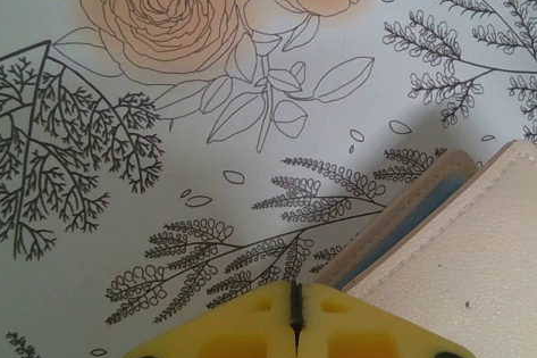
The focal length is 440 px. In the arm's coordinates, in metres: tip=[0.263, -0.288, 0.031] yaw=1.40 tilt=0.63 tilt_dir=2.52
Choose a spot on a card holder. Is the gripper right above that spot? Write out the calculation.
Card holder: at (511, 258)
Spot straight below the gripper: (275, 290)
Offset right in the picture ≈ 0.050 m
Offset up in the picture ≈ 0.008 m
Picture right, in the arm's axes = (cos(yaw), sin(yaw)) = (cos(1.40), sin(1.40)) = (0.170, 0.985)
Picture up, in the arm's axes = (-sin(yaw), cos(yaw)) = (-0.985, 0.170)
Move = offset right · picture right + offset up · picture up = 0.050 · (0.170, 0.985) + 0.008 · (-0.985, 0.170) = (0.001, 0.051) m
Target = tip + move = (0.263, -0.288) + (0.001, 0.051) = (0.264, -0.237) m
Distance to move = √(0.001² + 0.051²) = 0.051 m
Lined up (within 0.02 m)? 0.051 ≥ 0.02, so no
